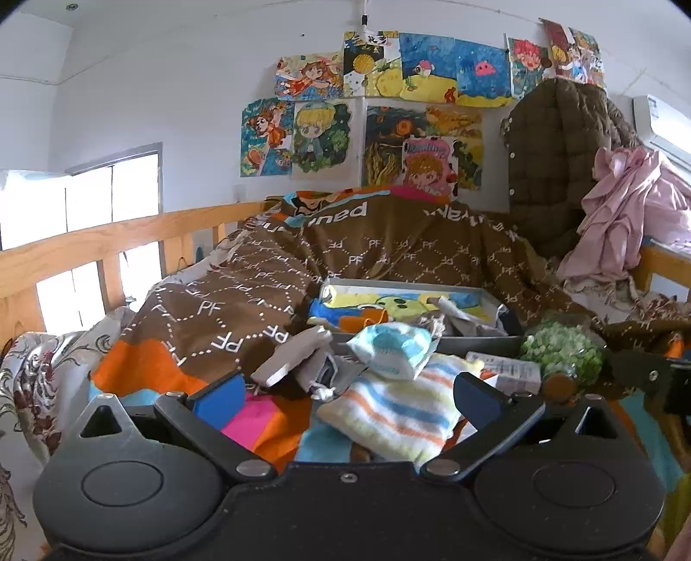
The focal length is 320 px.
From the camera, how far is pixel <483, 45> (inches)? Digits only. 42.2
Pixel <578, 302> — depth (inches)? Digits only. 23.0
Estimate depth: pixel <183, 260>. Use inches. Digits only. 26.8
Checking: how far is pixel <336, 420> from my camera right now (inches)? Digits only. 10.3
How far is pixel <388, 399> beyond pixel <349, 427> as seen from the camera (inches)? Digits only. 1.7
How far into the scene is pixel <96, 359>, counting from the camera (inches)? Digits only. 10.4
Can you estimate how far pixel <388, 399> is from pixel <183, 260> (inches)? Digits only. 23.6
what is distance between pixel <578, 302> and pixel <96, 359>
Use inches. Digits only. 33.3
